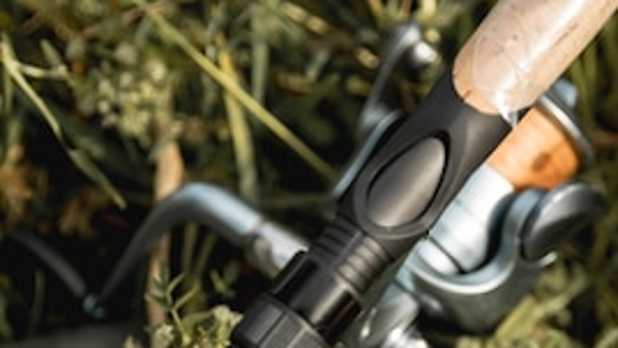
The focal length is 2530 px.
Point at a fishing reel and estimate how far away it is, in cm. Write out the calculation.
Location: (439, 263)
Edge pixels: (70, 286), (600, 194)
Apparent size = sqrt((600 - 70)^2 + (286 - 194)^2) = 538 px
True size ≈ 13.9 cm
Depth = focal length * true size / apparent size = 2530 * 13.9 / 538 = 65.4 cm
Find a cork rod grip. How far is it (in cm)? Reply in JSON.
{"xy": [552, 10], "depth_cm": 59.6}
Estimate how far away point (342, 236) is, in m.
0.583
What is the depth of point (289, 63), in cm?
75.4
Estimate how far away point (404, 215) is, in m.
0.586
